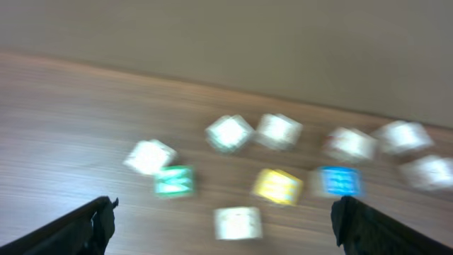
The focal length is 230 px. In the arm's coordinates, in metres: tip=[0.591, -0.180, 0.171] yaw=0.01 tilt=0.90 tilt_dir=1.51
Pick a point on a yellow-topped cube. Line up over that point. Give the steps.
Yellow-topped cube: pixel (277, 187)
Going straight down, the gripper lands at: (210, 226)
Offset right in the picture ~ 0.072 m
Offset up in the picture ~ 0.041 m
Picture right, in the arm's axes = (cos(yaw), sin(yaw)) = (cos(0.01), sin(0.01)) = (1.000, 0.010)
Picture up, in the arm's axes = (-sin(yaw), cos(yaw)) = (-0.010, 1.000)
Move = offset right * picture right + offset up * picture up = 0.072 * (1.000, 0.010) + 0.041 * (-0.010, 1.000) = (0.072, 0.042) m
Goal = tip + move = (0.591, -0.180) + (0.072, 0.042) = (0.663, -0.138) m
Distance to move = sqrt(0.072**2 + 0.042**2) = 0.083 m
Already lined up (within 0.02 m)? 0.083 >= 0.02, so no
